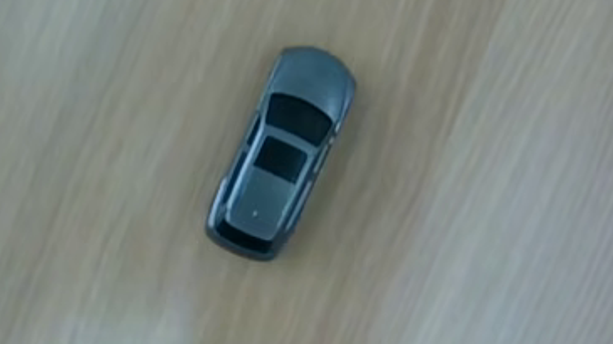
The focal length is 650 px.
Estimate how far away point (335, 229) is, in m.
0.218
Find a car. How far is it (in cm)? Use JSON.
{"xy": [309, 91], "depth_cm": 20.2}
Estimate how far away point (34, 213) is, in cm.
21.7
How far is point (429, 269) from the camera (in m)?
0.220
